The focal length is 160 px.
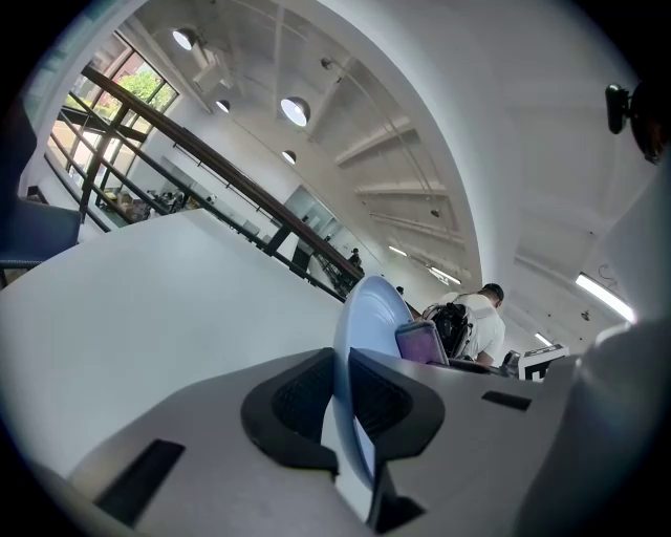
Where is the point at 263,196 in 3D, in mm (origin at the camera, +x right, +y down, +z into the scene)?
(-357, -393, 727)

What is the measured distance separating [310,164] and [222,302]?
6.201 m

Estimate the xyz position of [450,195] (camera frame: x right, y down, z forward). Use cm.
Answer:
(106.0, -71.0, 117.3)

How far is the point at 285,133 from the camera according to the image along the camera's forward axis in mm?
4218

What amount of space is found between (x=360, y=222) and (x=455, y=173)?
578.4cm

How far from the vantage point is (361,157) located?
4.093 meters

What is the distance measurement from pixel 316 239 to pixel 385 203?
5.149 meters

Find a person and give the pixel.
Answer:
[481,320]

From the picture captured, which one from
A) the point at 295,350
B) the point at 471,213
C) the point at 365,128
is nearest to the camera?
the point at 295,350

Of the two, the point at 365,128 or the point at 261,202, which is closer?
the point at 261,202

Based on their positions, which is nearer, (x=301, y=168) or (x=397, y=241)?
(x=301, y=168)

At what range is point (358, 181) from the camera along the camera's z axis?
17.836ft

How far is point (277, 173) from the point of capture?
4.810m

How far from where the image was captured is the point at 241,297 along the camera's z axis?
377 mm

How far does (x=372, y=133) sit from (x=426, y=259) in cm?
430.9

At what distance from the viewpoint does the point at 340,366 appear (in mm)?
99

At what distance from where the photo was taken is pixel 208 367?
0.180m

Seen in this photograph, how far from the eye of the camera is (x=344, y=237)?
6.419m
